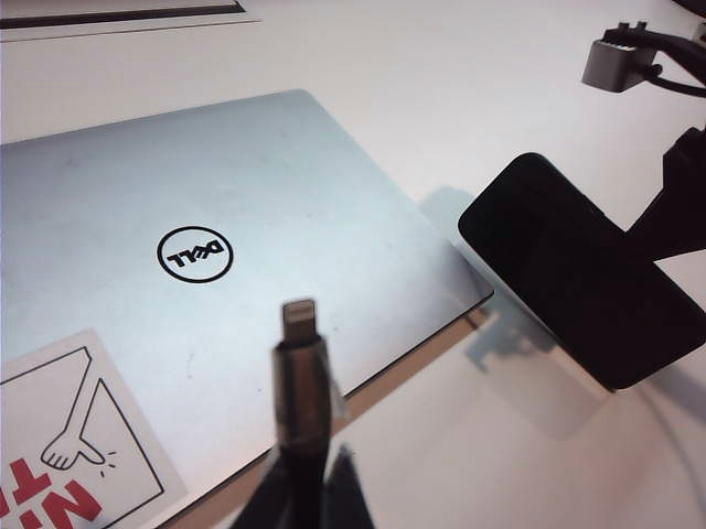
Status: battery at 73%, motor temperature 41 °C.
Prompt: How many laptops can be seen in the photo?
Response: There is one laptop in view.

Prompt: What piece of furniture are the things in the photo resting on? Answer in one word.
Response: Table

Prompt: The laptop @ x=167, y=276 and pixel x=455, y=55: which is further from the camera?
Response: Pixel x=455, y=55.

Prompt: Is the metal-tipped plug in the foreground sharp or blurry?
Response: The plug in the foreground is blurry.

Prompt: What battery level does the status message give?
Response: The battery level is 73%.

Prompt: Pixel x=455, y=430 closer than pixel x=627, y=412? Answer yes or no.
Response: Yes.

